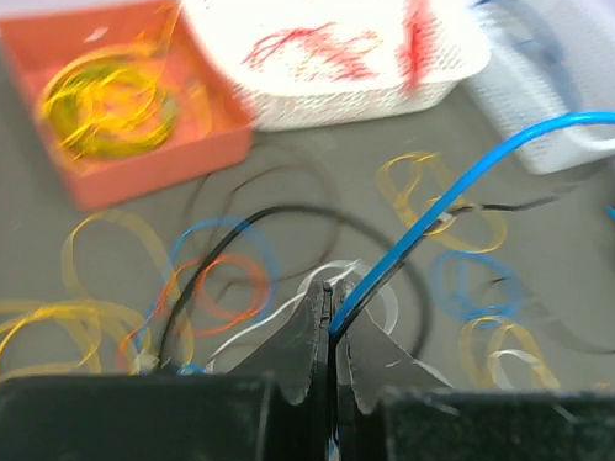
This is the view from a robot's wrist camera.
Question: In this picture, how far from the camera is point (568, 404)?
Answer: Looks like 0.032 m.

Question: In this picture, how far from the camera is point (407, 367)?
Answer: Looks like 0.081 m.

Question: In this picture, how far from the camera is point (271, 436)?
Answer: Looks like 0.039 m.

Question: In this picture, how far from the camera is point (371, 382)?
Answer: Looks like 0.074 m.

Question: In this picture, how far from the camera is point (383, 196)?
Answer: Looks like 0.549 m.

